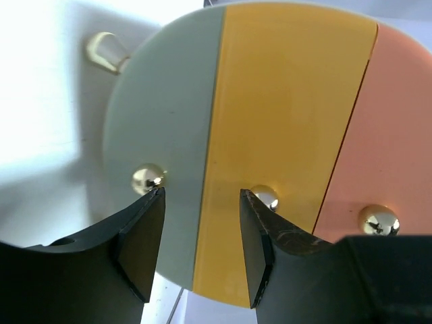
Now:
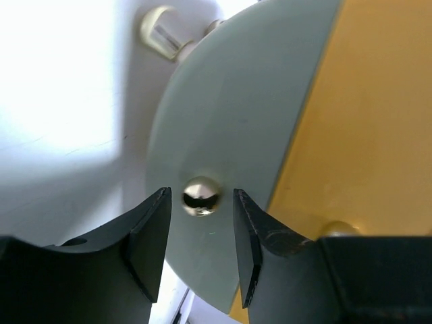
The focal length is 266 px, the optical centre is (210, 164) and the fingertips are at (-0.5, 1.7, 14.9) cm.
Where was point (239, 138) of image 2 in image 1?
[170, 126]
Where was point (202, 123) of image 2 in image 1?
[140, 117]
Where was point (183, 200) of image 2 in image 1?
[133, 183]
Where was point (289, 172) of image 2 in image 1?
[213, 149]
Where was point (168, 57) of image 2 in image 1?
[112, 69]
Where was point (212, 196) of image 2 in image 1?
[157, 177]
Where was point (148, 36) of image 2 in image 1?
[94, 54]
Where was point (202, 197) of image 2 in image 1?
[148, 180]
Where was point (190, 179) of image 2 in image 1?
[137, 166]
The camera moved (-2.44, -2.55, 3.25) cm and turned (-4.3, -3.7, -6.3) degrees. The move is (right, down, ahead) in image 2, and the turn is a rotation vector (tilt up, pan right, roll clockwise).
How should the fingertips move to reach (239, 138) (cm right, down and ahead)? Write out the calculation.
In image 1: (170, 126)
Lens distortion: small
Without the rotation = (170, 126) rotated by (4.3, 3.7, 6.3) degrees = (192, 102)
Shift in x = 192 − 239 = -47 px
Pixels from centre = 192 − 210 = -18 px
Depth = (focal length × move right − pixels from centre × move ahead) ÷ shift = (266 × (-2.44) − (-18) × 3.25) ÷ (-47) = (-649.04 − (-58.5)) ÷ (-47) = -590.54 ÷ (-47) = 12.6 cm
Right of the camera = (x − centre x) × depth ÷ focal length = (239 − 210) × 12.6 ÷ 266 = 1.4 cm
Down from the camera = (y − centre y) × depth ÷ focal length = (138 − 164) × 12.6 ÷ 266 = -1.2 cm
Offset = (right, down, depth) − fingertips = (1.4, -1.2, 12.6) − (-0.5, 1.7, 14.9) = (1.9, -2.9, -2.3) cm
Would the fingertips close on that exact spot? no
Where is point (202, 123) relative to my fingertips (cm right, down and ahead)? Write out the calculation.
In image 1: (140, 117)
Lens distortion: small
Without the rotation = (140, 117) rotated by (4.3, 3.7, 6.3) degrees = (164, 90)
Shift in x = 164 − 202 = -38 px
Pixels from centre = 164 − 210 = -46 px
Depth = (focal length × move right − pixels from centre × move ahead) ÷ shift = (266 × (-2.44) − (-46) × 3.25) ÷ (-38) = (-649.04 − (-149.5)) ÷ (-38) = -499.54 ÷ (-38) = 13.1 cm
Right of the camera = (x − centre x) × depth ÷ focal length = (202 − 210) × 13.1 ÷ 266 = -0.4 cm
Down from the camera = (y − centre y) × depth ÷ focal length = (123 − 164) × 13.1 ÷ 266 = -2.0 cm
Offset = (right, down, depth) − fingertips = (-0.4, -2.0, 13.1) − (-0.5, 1.7, 14.9) = (0.1, -3.7, -1.8) cm
Would the fingertips close on that exact spot? no
